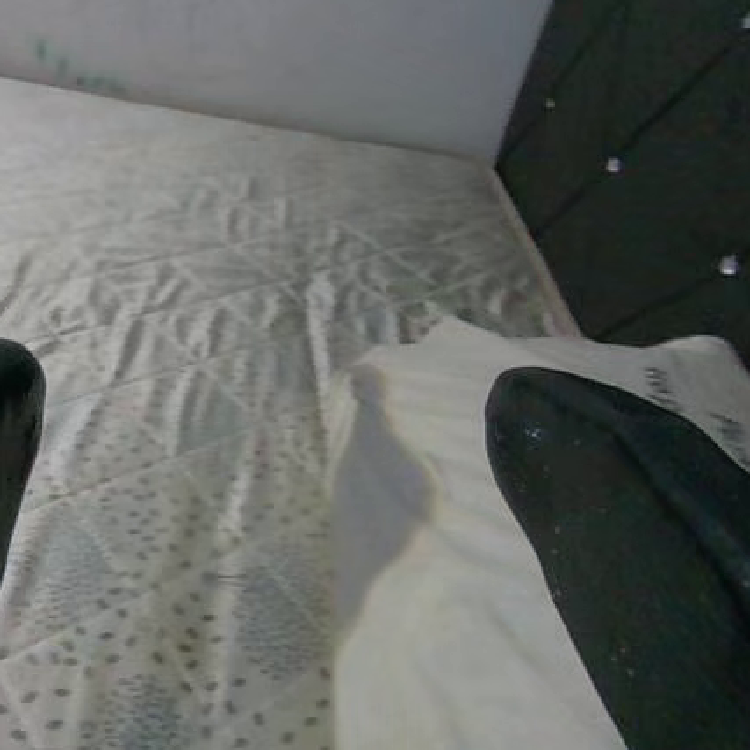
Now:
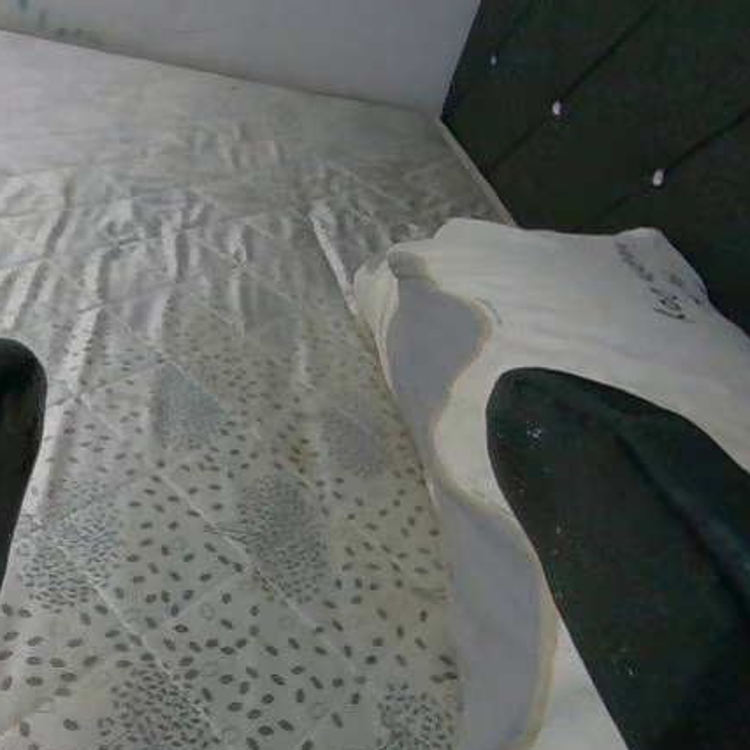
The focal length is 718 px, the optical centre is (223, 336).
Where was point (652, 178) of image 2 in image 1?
[721, 266]
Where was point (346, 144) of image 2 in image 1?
[372, 202]
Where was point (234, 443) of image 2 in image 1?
[110, 621]
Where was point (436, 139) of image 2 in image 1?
[483, 192]
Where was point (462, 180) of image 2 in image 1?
[506, 243]
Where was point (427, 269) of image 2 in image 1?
[387, 397]
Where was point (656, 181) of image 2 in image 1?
[726, 271]
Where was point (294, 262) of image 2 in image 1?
[266, 357]
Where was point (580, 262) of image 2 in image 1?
hidden
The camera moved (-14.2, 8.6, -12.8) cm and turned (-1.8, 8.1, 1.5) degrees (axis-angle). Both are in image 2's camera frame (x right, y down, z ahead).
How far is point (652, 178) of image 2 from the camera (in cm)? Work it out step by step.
Same point in image 1: (721, 266)
Lens distortion: small
Without the rotation = (721, 266) rotated by (1.8, -8.1, -1.5) degrees = (583, 239)
Shift in x = 583 - 652 = -69 px
Pixels from centre = 583 - 223 = 360 px
Depth = (focal length * move right - pixels from centre * move ahead) / shift = (718 * (-14.2) - 360 * (-12.8)) / (-69) = (-10195.6 - (-4608)) / (-69) = -5587.6 / (-69) = 81.0 cm
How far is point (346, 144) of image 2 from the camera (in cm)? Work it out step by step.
Same point in image 1: (372, 202)
Lens distortion: small
Without the rotation = (372, 202) rotated by (1.8, -8.1, -1.5) degrees = (265, 179)
Shift in x = 265 - 346 = -81 px
Pixels from centre = 265 - 223 = 42 px
Depth = (focal length * move right - pixels from centre * move ahead) / shift = (718 * (-14.2) - 42 * (-12.8)) / (-81) = (-10195.6 - (-537.6)) / (-81) = -9658 / (-81) = 119.2 cm
